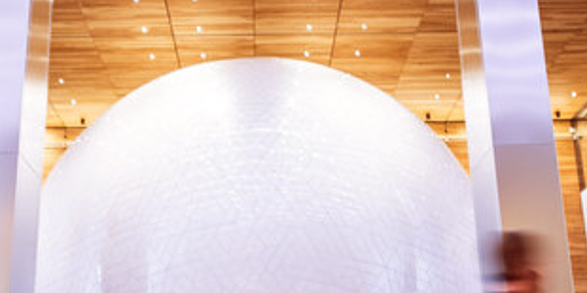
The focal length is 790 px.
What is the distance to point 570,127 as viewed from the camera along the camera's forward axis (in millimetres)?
20893

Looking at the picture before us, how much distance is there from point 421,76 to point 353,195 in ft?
33.7

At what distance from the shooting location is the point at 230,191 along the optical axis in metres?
8.25

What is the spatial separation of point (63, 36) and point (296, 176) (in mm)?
9078

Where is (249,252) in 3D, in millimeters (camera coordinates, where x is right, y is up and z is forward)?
(-452, -1072, 7906)

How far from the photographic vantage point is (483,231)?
251 inches

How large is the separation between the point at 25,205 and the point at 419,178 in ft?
15.3

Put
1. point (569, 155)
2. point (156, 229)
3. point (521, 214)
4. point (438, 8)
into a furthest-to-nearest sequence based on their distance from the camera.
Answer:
point (569, 155) → point (438, 8) → point (156, 229) → point (521, 214)

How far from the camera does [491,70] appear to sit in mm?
6426

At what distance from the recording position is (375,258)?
319 inches

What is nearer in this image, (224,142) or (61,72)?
(224,142)

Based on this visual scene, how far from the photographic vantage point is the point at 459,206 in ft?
30.7

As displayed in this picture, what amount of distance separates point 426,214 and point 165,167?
2.91 meters

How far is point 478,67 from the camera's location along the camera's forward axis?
659cm

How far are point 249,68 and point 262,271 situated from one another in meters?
2.77

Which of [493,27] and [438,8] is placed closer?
[493,27]

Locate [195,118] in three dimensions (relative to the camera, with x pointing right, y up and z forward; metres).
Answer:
(-1.11, 0.32, 8.93)

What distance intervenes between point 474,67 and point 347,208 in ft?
7.42

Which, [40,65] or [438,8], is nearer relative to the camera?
[40,65]

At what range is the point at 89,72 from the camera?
56.7ft

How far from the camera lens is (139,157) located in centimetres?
882

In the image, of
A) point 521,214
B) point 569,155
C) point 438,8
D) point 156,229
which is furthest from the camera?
point 569,155

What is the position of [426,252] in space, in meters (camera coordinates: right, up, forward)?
(1.41, -1.13, 8.45)
